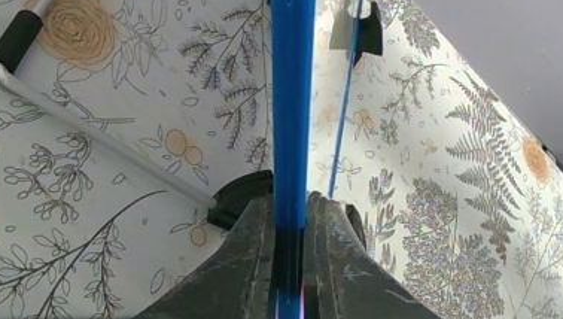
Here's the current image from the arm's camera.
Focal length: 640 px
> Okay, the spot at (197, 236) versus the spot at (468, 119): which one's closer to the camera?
The spot at (197, 236).
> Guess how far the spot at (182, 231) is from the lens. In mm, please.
About 267 mm.
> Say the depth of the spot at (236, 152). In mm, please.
About 302 mm.
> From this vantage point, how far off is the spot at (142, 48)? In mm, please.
About 286 mm.
